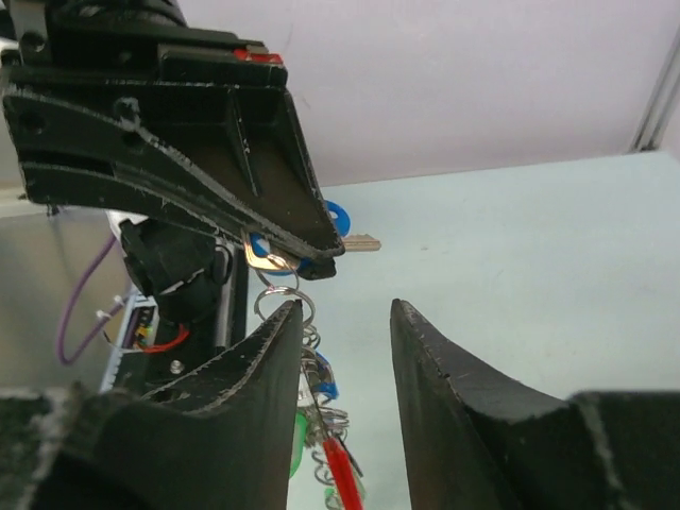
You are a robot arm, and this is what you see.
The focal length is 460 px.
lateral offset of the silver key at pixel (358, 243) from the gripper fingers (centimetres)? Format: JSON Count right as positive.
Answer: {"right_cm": 0.4}
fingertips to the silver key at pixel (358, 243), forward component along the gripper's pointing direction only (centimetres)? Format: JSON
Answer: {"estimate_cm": 3.2}
